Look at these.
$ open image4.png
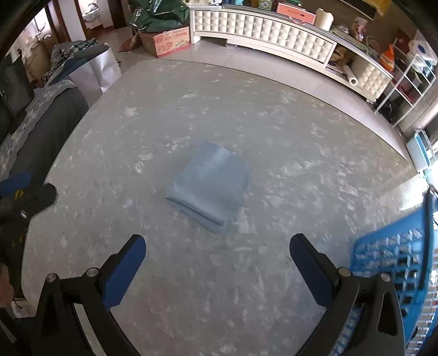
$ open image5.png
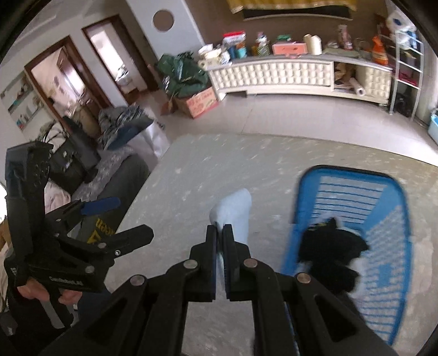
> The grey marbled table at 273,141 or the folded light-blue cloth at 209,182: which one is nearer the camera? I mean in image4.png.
The folded light-blue cloth.
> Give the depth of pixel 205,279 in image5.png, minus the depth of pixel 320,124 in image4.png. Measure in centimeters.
-15.4cm.
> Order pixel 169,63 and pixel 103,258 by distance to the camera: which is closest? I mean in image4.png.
Pixel 103,258.
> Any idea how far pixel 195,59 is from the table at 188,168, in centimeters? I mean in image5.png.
163.4cm.
